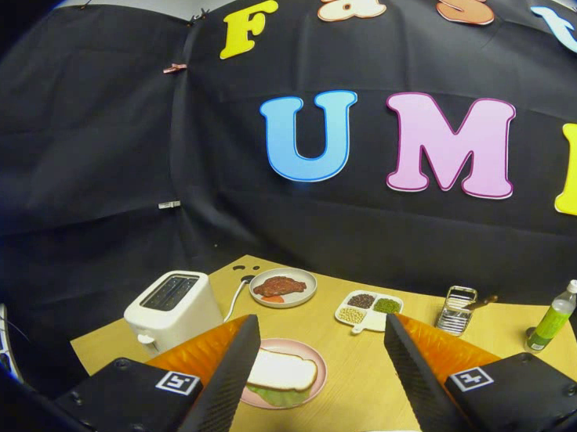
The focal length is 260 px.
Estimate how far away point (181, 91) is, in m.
0.944
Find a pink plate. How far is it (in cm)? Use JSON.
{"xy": [284, 345], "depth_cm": 46.5}
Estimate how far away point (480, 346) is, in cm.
43.1
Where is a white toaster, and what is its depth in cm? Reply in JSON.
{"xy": [172, 312], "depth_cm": 36.9}
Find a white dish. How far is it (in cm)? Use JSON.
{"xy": [295, 298], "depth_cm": 69.3}
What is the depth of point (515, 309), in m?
0.530
